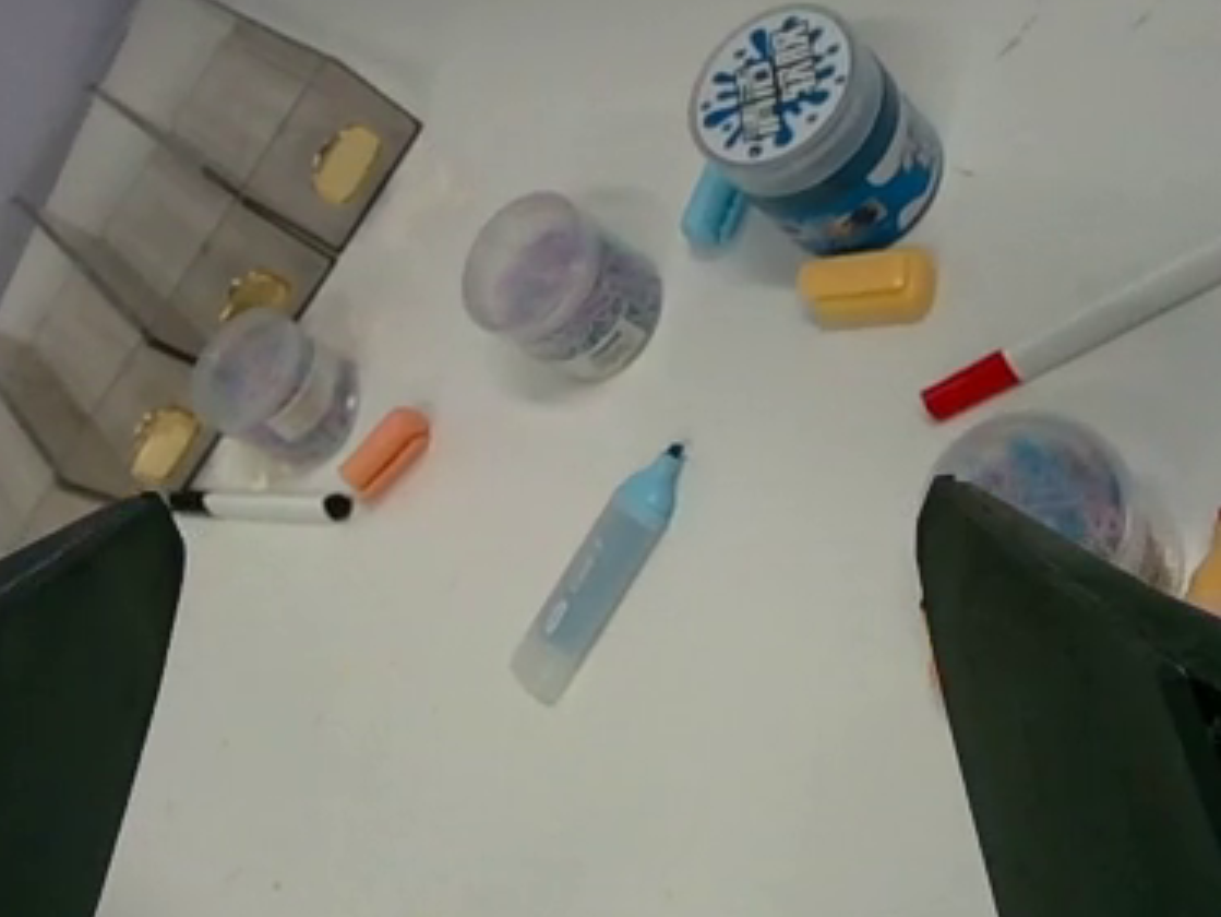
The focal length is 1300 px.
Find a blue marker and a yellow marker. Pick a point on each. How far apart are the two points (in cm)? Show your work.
Blue marker: at (633, 522), depth: about 46.6 cm
Yellow marker: at (865, 286), depth: about 44.1 cm
Difference across the image: about 11.5 cm
Depth difference = 46.6 - 44.1 = 2.5 cm
Straight-line distance = sqrt(difference across the image^2 + depth difference^2) = sqrt(11.5^2 + 2.5^2) = 11.8 cm
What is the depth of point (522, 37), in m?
0.63
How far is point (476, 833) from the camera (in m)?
0.47
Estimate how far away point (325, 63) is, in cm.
60.1
